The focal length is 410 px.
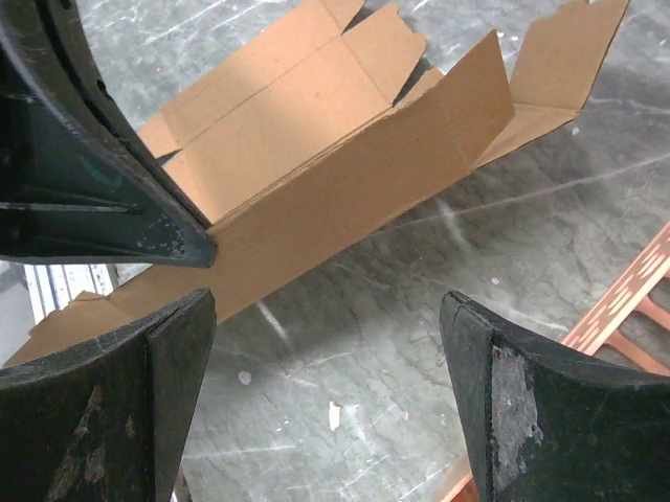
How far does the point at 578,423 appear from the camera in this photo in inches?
2.68

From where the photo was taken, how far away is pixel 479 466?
0.363 ft

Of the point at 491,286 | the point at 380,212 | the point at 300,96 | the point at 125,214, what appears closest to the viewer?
the point at 125,214

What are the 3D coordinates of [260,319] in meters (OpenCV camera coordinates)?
(-0.060, 0.052, 0.298)

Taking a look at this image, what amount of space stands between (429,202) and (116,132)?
0.188m

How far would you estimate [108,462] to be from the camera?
0.082m

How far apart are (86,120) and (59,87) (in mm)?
13

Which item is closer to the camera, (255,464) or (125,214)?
(125,214)

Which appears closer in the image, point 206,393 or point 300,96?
point 206,393

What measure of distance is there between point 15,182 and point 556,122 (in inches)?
9.25

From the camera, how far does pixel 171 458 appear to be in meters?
0.112

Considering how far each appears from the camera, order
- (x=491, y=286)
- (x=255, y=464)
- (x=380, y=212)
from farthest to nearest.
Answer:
(x=255, y=464) > (x=491, y=286) > (x=380, y=212)

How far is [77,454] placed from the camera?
73mm

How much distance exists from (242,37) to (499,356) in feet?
1.269

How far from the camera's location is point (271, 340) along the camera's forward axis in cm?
29.1

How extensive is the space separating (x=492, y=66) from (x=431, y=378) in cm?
17.3

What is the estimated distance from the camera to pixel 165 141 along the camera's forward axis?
1.252 feet

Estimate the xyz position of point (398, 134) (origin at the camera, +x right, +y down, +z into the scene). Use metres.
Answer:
(0.023, -0.047, 0.171)

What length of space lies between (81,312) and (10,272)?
0.295 meters

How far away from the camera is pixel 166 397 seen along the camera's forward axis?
10.9 cm

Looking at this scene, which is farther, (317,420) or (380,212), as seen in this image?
(317,420)

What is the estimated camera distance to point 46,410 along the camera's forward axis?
64 millimetres

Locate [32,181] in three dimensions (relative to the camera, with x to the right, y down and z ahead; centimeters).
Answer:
(-11.7, -2.5, 15.4)
